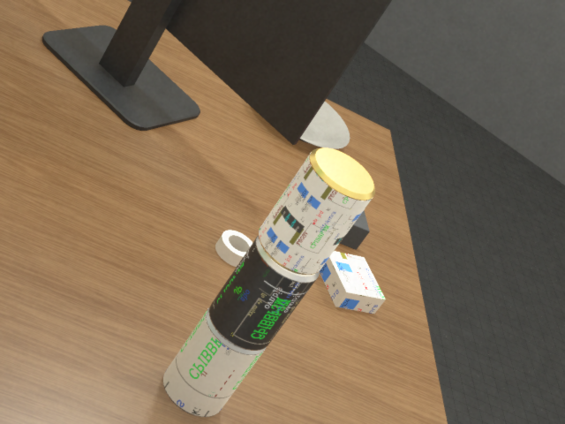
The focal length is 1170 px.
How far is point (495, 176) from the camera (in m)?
4.39
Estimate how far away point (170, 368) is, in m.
1.26
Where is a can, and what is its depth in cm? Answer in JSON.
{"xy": [257, 299], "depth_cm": 116.7}
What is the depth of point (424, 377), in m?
1.55
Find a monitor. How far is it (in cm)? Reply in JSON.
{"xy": [234, 43], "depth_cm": 161.9}
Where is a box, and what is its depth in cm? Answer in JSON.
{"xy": [351, 283], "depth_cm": 157.7}
